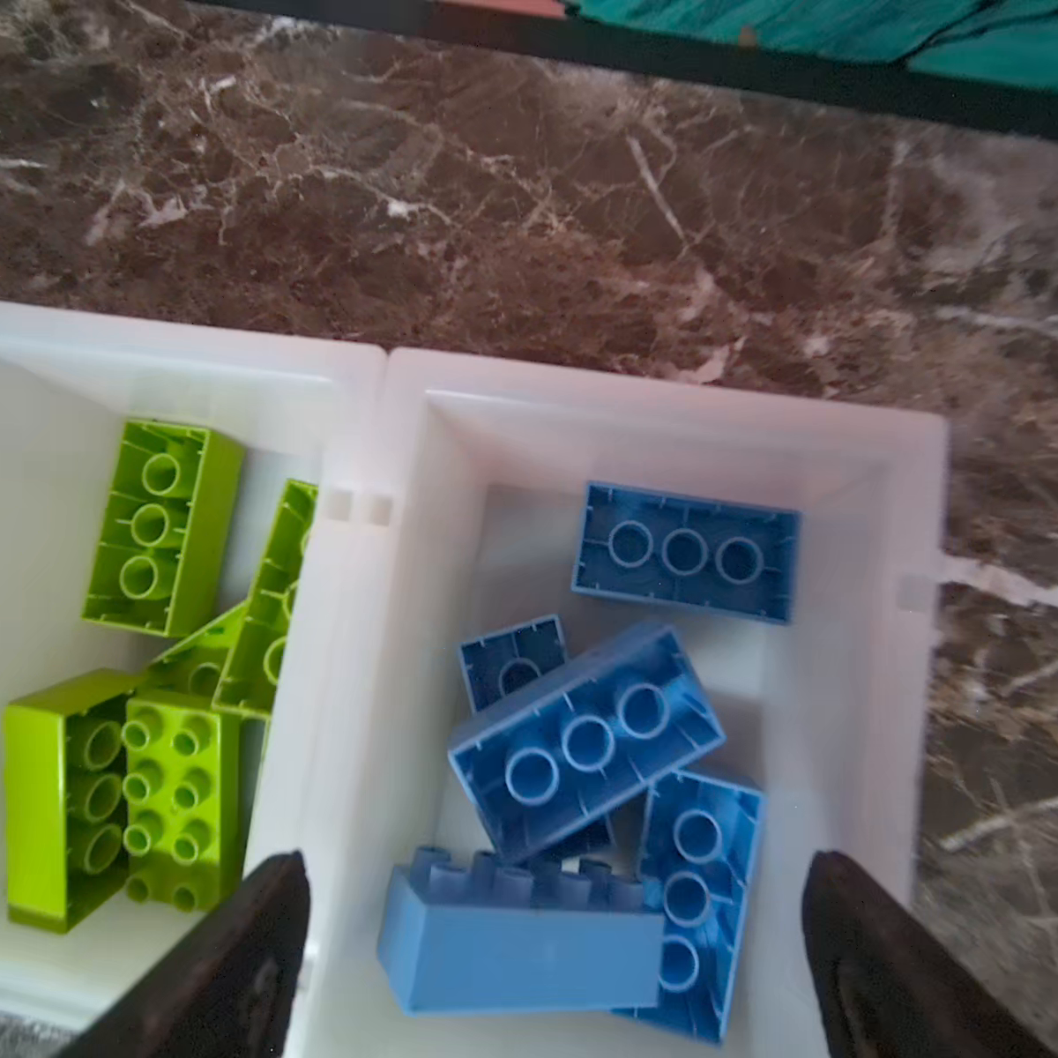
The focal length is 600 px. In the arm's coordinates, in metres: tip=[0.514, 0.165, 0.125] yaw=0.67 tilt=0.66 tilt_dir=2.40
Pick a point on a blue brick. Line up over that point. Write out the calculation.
Blue brick: at (555, 755)
Going straight down, the gripper lands at: (574, 800)
Offset right in the picture ~ -0.005 m
Offset up in the picture ~ 0.010 m
Picture right, in the arm's axes = (cos(yaw), sin(yaw)) = (cos(0.67), sin(0.67)) = (0.784, 0.621)
Picture up, in the arm's axes = (-sin(yaw), cos(yaw)) = (-0.621, 0.784)
Move = offset right * picture right + offset up * picture up = -0.005 * (0.784, 0.621) + 0.010 * (-0.621, 0.784) = (-0.010, 0.005) m
Target = tip + move = (0.514, 0.165) + (-0.010, 0.005) = (0.504, 0.170) m
Length of the move = sqrt((-0.010)**2 + 0.005**2) = 0.011 m
Already lined up (within 0.02 m)? 0.011 < 0.02, so yes
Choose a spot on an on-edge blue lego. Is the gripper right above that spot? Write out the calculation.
On-edge blue lego: at (666, 548)
Going straight down, the gripper lands at: (574, 800)
Offset right in the picture ~ 0.027 m
Offset up in the picture ~ 0.064 m
Picture right, in the arm's axes = (cos(yaw), sin(yaw)) = (cos(0.67), sin(0.67)) = (0.784, 0.621)
Picture up, in the arm's axes = (-sin(yaw), cos(yaw)) = (-0.621, 0.784)
Move = offset right * picture right + offset up * picture up = 0.027 * (0.784, 0.621) + 0.064 * (-0.621, 0.784) = (-0.019, 0.067) m
Target = tip + move = (0.514, 0.165) + (-0.019, 0.067) = (0.495, 0.232) m
Length of the move = sqrt((-0.019)**2 + 0.067**2) = 0.070 m
Lined up (within 0.02 m)? 0.070 >= 0.02, so no
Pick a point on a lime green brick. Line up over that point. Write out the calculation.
Lime green brick: at (67, 865)
Going straight down, the gripper lands at: (574, 800)
Offset right in the picture ~ -0.145 m
Offset up in the picture ~ -0.019 m
Picture right, in the arm's axes = (cos(yaw), sin(yaw)) = (cos(0.67), sin(0.67)) = (0.784, 0.621)
Picture up, in the arm's axes = (-sin(yaw), cos(yaw)) = (-0.621, 0.784)
Move = offset right * picture right + offset up * picture up = -0.145 * (0.784, 0.621) + (-0.019) * (-0.621, 0.784) = (-0.102, -0.105) m
Target = tip + move = (0.514, 0.165) + (-0.102, -0.105) = (0.412, 0.060) m
Length of the move = sqrt((-0.102)**2 + (-0.105)**2) = 0.146 m
Already lined up (within 0.02 m)? 0.146 >= 0.02, so no
